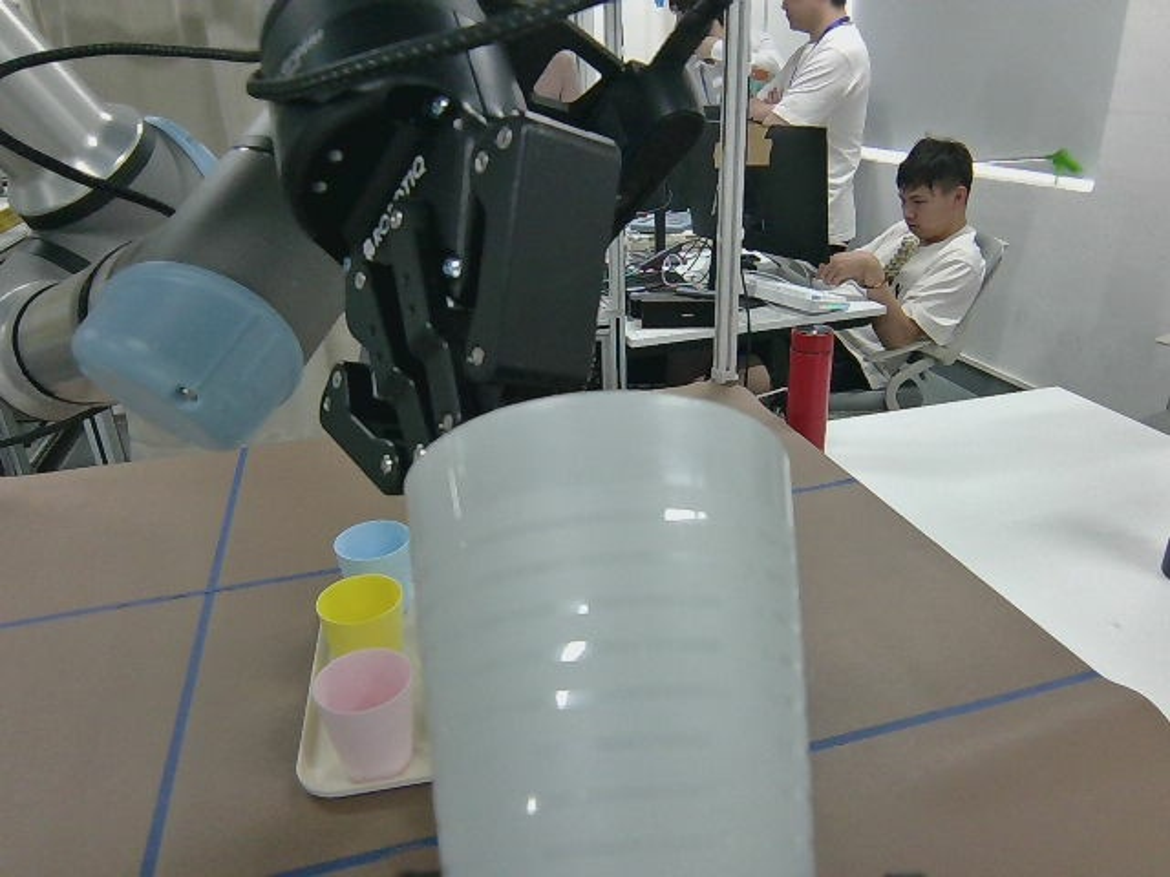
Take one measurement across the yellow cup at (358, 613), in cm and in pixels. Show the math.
True size: about 7.2 cm
Edge pixels: (319, 618), (401, 609)
Size in the image = sqrt((401 - 319)^2 + (618 - 609)^2) = 82 px
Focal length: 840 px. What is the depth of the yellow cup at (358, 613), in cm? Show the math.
Depth = focal length * true size / size in the image = 840 * 7.2 / 82 = 73.8 cm
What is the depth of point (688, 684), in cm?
14.1
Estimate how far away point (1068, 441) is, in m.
1.417
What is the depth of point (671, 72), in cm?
25.5
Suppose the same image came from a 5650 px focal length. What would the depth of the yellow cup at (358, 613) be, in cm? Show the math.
Depth = focal length * true size / size in the image = 5650 * 7.2 / 82 = 496.1 cm
